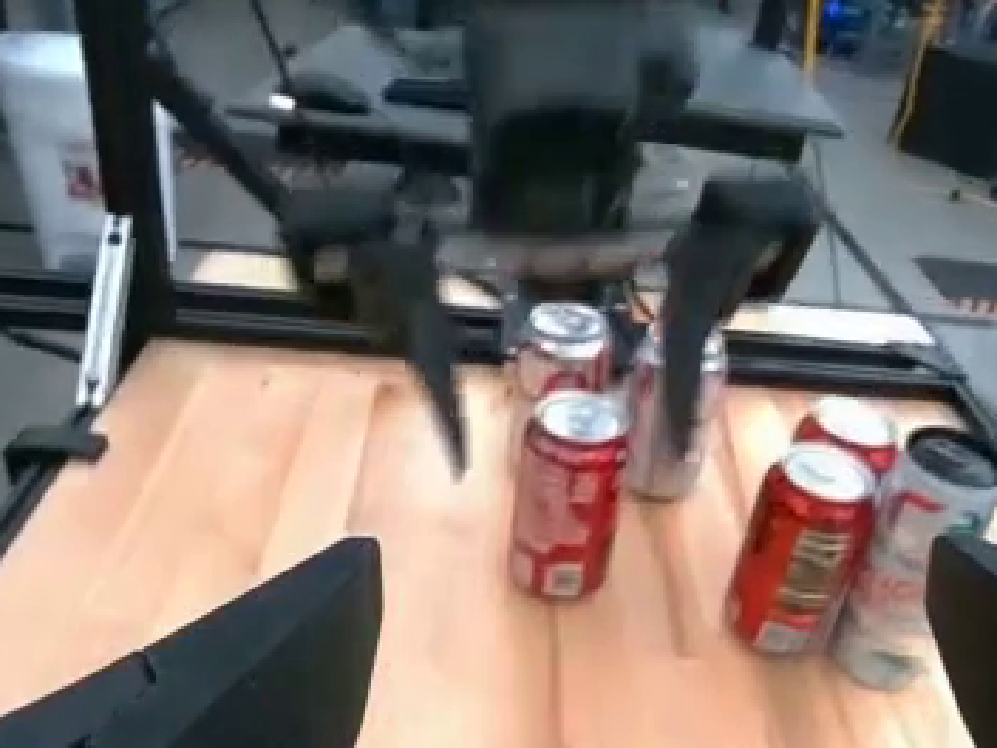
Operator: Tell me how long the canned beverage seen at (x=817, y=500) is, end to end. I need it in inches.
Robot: 5.0 inches
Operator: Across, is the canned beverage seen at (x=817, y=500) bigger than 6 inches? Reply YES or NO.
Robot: NO
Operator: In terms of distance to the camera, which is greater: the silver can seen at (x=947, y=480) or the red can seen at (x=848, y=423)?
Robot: the red can
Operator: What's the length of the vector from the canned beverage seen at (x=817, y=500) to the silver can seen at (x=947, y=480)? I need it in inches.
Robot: 2.7 inches
